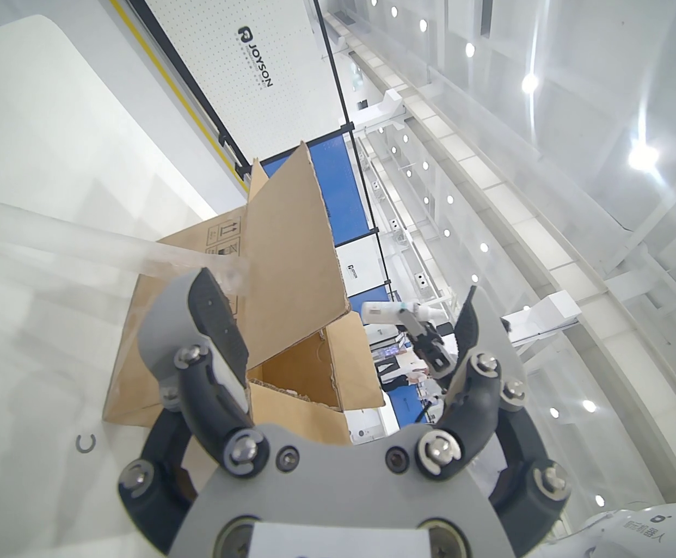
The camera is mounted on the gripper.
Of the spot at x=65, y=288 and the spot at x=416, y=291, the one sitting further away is the spot at x=416, y=291.
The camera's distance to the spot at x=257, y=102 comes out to 2.0 meters.
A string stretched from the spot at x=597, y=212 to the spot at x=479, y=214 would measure 2.1 meters.
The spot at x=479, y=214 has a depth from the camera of 5.5 meters.
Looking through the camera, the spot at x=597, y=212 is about 3.8 meters away.
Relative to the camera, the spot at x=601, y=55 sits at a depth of 2.8 meters.
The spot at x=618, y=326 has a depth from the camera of 3.7 meters.
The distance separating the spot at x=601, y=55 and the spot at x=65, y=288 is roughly 5.4 meters.
